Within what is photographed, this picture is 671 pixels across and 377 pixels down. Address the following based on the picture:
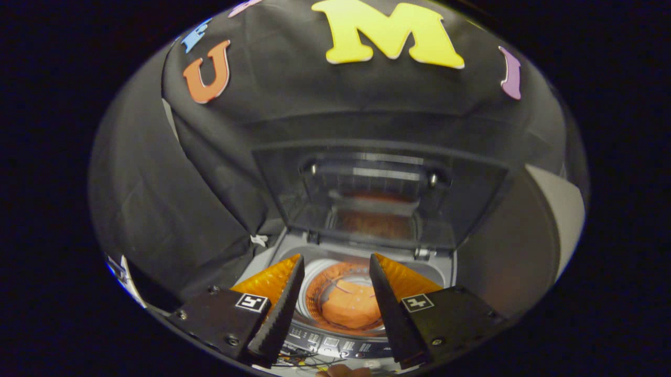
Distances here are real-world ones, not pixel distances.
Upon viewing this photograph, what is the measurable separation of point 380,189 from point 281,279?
0.504ft

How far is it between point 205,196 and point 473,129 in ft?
4.460

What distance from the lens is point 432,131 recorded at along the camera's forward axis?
1.412 ft

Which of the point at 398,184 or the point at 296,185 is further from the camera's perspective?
the point at 296,185

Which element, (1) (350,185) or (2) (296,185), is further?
(2) (296,185)

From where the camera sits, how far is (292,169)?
0.743ft

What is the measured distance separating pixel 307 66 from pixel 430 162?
1.431 feet

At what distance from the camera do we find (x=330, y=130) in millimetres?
506

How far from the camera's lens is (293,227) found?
1.135 feet

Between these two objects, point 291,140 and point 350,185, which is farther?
point 291,140

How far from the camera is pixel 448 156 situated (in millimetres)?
155

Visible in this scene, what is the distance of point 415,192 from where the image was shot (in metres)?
0.189

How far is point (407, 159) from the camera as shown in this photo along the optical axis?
17.1 cm

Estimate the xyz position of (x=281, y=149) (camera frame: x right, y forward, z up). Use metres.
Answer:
(-0.078, 0.206, 0.062)

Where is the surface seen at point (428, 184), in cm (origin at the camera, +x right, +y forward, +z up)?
(10.3, 17.8, 0.8)

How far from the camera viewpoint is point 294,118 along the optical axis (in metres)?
0.491

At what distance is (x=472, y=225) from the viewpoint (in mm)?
202

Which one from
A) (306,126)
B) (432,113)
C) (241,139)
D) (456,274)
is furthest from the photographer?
(241,139)

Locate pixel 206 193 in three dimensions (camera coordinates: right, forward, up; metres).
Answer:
(-0.827, 0.795, -0.022)

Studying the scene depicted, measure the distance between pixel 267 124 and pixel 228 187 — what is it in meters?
0.578

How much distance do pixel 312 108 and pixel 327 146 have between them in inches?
14.28

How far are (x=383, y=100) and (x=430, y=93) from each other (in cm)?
14.1

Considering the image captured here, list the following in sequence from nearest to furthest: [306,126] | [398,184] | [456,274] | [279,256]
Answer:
[398,184] → [456,274] → [279,256] → [306,126]
